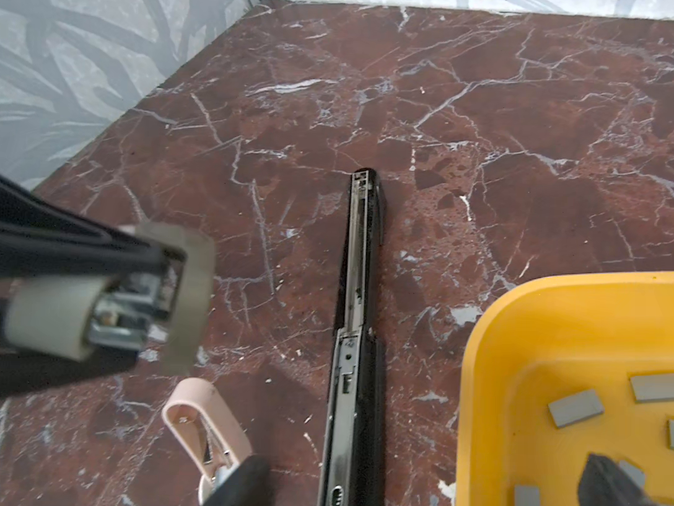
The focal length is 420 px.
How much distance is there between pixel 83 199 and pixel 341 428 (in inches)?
16.77

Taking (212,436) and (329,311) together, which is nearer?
(212,436)

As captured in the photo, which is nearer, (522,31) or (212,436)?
(212,436)

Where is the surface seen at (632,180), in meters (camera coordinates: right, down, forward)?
(0.227, -0.052, 0.281)

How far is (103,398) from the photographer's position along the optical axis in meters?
0.355

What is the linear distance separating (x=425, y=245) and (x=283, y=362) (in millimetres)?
130

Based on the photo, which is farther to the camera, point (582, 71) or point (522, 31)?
point (522, 31)

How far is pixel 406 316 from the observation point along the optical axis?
0.964 feet

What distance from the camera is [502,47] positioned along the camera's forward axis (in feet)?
1.411

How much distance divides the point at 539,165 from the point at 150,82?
0.610m

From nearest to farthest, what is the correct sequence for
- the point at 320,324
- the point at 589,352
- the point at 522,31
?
the point at 589,352
the point at 320,324
the point at 522,31

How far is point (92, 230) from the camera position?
0.137 metres

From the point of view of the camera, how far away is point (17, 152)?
620mm

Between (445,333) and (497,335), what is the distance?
0.230 ft

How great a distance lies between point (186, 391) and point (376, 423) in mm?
104

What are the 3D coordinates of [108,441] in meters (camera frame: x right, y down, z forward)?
(-0.150, 0.120, 0.331)

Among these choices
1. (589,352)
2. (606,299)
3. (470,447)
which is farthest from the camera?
(589,352)

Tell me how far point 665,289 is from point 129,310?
8.68 inches

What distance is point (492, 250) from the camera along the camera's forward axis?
0.970ft

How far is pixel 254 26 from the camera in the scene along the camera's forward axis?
0.663m

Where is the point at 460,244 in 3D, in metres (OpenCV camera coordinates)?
(0.096, -0.006, 0.309)

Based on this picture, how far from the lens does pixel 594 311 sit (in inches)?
8.00

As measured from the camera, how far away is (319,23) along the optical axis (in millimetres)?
603
